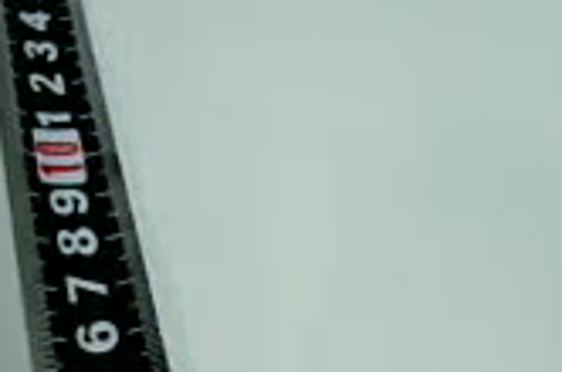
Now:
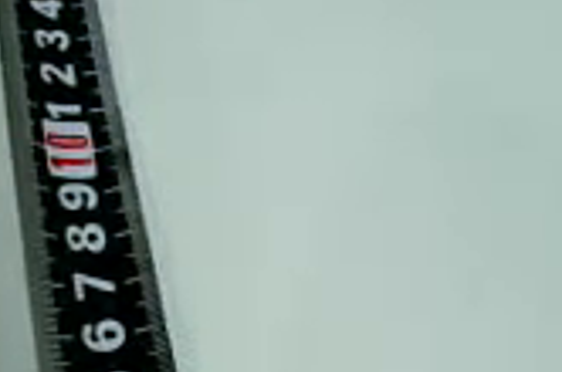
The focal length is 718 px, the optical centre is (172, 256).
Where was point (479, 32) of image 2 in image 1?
out of view
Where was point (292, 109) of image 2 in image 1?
[250, 42]
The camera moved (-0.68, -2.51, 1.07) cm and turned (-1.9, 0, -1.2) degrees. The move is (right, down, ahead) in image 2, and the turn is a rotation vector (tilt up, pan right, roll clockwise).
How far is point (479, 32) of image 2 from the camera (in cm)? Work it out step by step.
In image 1: out of view, so can't triangulate
Depth ~ 16.5 cm
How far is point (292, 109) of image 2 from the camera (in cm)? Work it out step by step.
In image 1: (250, 42)
Lens distortion: too large to triangulate
Depth ~ 15.8 cm
